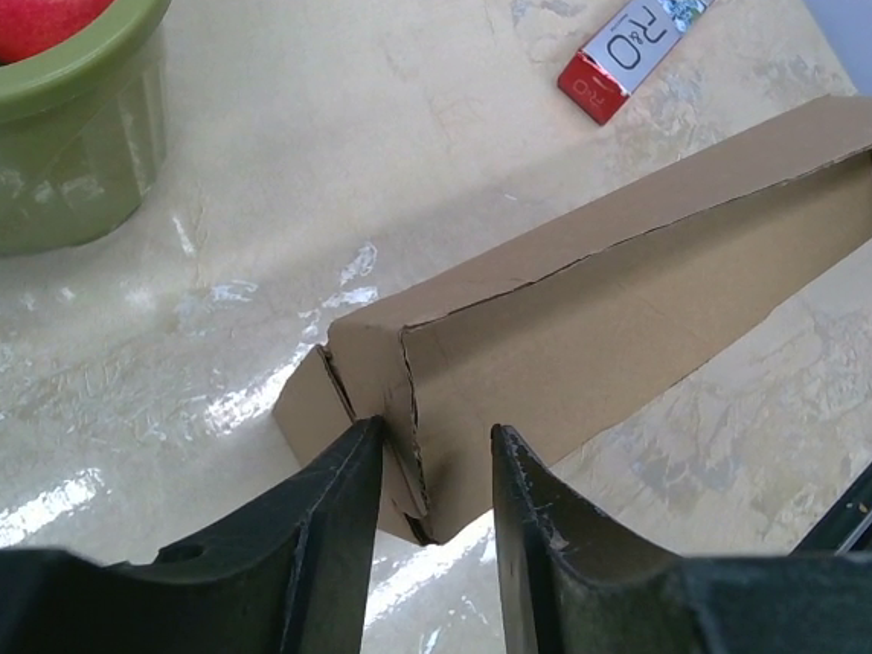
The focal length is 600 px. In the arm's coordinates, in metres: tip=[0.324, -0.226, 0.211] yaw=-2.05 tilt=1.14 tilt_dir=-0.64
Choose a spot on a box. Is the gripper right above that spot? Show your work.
Box: pixel (625, 317)
Where the gripper would land: (417, 440)
Offset right in the picture ≈ 0.069 m
Offset up in the picture ≈ 0.041 m
Picture right, in the arm's axes = (cos(yaw), sin(yaw)) = (cos(-2.05), sin(-2.05)) = (-0.461, -0.887)
Picture up, in the arm's axes = (-sin(yaw), cos(yaw)) = (0.887, -0.461)
Move = offset right · picture right + offset up · picture up = 0.069 · (-0.461, -0.887) + 0.041 · (0.887, -0.461) = (0.005, -0.080) m
New position = tip + move = (0.324, -0.226) + (0.005, -0.080) = (0.329, -0.306) m
Length of the move = √(0.005² + (-0.080)²) = 0.080 m
Lined up (within 0.02 m)? 0.080 ≥ 0.02, so no
